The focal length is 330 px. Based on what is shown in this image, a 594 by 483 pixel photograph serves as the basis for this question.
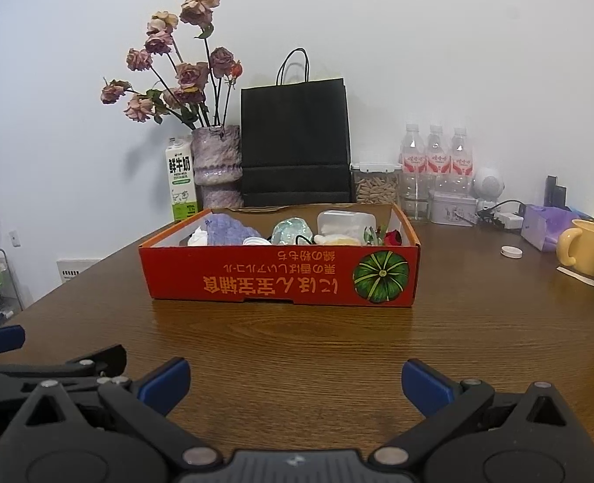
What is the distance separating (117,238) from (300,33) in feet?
3.007

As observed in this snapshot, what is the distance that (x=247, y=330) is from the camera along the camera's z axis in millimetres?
317

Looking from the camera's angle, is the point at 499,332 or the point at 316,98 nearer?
the point at 499,332

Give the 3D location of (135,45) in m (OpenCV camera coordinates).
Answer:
(-0.523, -0.670, 0.837)

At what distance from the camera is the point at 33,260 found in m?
1.240

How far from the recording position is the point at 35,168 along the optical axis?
1.072 metres

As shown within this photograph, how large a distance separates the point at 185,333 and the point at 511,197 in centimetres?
85.8

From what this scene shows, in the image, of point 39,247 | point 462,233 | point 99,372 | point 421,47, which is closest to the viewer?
point 99,372

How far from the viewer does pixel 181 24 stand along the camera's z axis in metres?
0.790

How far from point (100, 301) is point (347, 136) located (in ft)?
1.976

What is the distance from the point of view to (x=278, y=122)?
28.92 inches

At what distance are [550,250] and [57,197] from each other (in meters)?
1.612

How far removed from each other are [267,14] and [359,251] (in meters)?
0.786

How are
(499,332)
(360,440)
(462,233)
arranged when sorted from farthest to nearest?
(462,233) > (499,332) > (360,440)

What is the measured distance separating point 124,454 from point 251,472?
0.084 feet

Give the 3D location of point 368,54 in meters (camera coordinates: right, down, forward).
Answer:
(0.180, -0.492, 0.730)

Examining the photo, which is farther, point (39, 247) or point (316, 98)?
point (39, 247)

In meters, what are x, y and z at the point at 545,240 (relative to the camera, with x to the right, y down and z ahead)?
(0.469, -0.018, 0.486)

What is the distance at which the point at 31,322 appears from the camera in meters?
0.344

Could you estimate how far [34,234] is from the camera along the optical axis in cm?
118.6

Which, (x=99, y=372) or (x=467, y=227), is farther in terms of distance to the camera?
(x=467, y=227)

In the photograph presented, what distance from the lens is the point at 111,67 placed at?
87.6cm

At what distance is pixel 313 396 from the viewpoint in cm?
22.4
